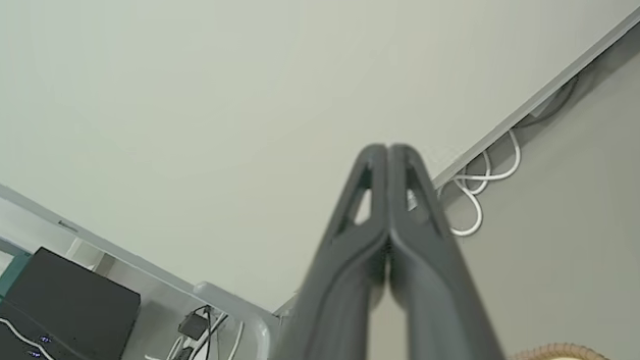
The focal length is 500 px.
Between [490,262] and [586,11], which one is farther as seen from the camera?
[490,262]

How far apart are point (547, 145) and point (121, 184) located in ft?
2.328

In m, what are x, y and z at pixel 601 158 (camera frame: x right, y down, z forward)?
(0.407, -0.029, 0.674)

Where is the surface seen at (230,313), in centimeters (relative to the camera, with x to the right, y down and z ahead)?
(-17.5, 26.5, 105.9)

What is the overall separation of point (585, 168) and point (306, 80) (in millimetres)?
436

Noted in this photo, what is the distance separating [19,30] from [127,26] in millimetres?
147

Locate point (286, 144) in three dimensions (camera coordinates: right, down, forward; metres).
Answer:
(-0.053, -0.058, 0.821)

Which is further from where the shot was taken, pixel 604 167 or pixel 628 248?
pixel 604 167

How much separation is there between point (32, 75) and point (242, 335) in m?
0.838

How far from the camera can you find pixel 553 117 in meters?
0.799

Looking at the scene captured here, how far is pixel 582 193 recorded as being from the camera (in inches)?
26.53

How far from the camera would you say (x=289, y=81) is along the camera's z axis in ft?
2.461

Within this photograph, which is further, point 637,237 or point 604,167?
point 604,167

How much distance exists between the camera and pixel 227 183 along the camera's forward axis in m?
0.874

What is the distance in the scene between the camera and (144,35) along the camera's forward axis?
2.353 feet

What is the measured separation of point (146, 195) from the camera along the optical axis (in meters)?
0.896

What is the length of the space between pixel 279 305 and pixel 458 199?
0.429m

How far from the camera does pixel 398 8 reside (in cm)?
67.2

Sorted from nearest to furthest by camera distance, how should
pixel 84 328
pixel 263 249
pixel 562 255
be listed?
1. pixel 562 255
2. pixel 263 249
3. pixel 84 328

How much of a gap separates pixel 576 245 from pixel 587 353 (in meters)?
0.282

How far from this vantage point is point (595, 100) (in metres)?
0.740

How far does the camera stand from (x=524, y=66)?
0.717 m

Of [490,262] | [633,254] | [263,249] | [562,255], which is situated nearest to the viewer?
[633,254]
